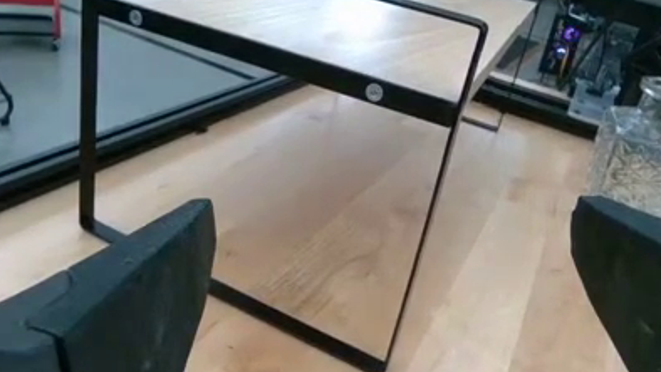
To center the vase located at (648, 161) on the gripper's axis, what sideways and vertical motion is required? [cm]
20.3 cm to the right, then 10.0 cm down
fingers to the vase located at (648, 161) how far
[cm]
about 33.3 cm
